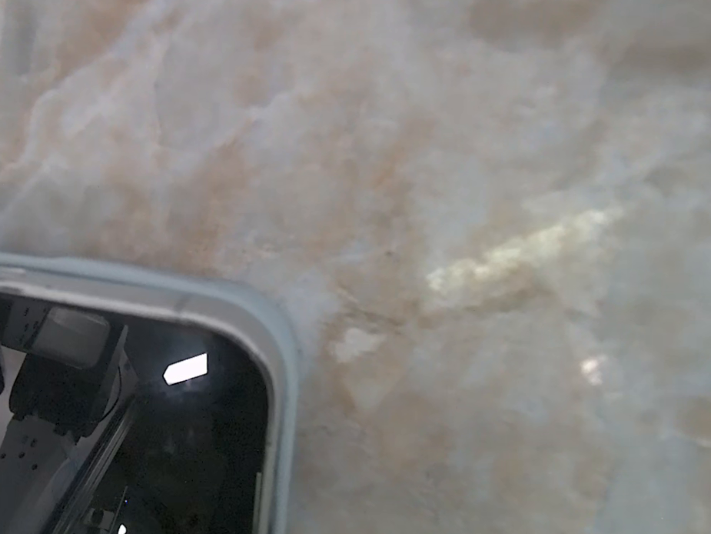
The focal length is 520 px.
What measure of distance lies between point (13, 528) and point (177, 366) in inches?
1.84

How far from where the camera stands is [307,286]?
3.47 inches

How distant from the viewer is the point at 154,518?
82 millimetres

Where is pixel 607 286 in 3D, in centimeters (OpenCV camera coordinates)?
(3.6, 0.3, 8.9)

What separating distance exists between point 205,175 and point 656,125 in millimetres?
65

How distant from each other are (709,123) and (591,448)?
0.156ft

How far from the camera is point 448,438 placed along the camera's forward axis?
9.4 cm

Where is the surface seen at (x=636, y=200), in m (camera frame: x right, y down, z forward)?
(0.039, -0.008, 0.087)

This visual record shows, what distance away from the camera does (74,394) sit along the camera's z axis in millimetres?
77

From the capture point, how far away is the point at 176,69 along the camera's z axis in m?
0.081

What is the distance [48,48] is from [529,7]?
2.87 inches

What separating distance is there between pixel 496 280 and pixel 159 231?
0.183 feet

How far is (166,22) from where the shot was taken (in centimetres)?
8.0

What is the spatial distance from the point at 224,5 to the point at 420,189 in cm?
4.0

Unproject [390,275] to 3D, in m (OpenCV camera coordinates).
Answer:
(0.005, 0.002, 0.088)

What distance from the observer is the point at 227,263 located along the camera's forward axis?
0.087m

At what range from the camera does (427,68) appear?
83mm

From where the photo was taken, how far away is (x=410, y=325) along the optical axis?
9.0cm
